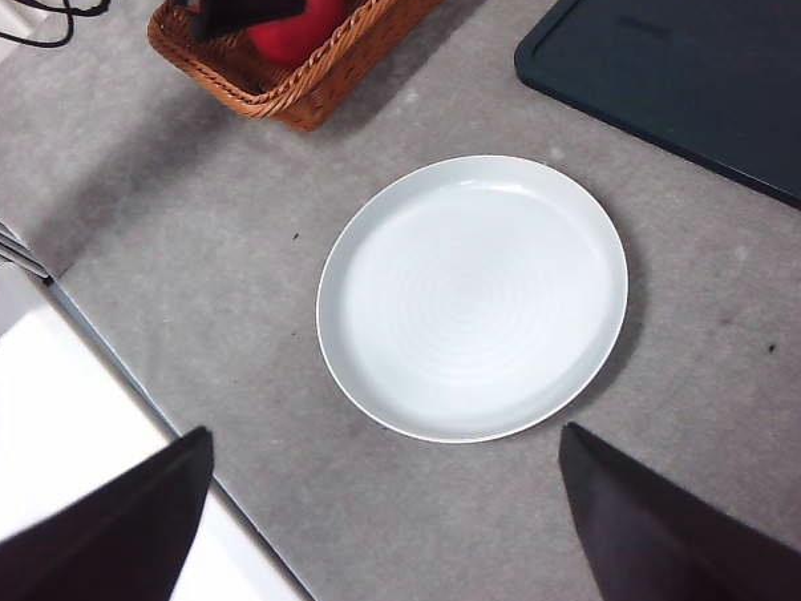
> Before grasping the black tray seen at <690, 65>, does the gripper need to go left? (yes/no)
no
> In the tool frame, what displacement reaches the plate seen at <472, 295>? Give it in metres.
0.052 m to the right, 0.058 m down, 0.237 m forward
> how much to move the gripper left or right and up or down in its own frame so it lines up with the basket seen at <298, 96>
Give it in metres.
0.061 m to the left, 0.053 m up
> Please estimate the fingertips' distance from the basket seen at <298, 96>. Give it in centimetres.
approximately 34.0 cm
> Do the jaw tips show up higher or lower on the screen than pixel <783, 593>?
higher
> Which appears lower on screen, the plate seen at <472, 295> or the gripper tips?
the gripper tips
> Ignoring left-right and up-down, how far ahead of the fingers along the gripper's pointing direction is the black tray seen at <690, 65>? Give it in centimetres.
approximately 30.1 cm
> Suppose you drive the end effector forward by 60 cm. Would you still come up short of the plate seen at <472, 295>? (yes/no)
no
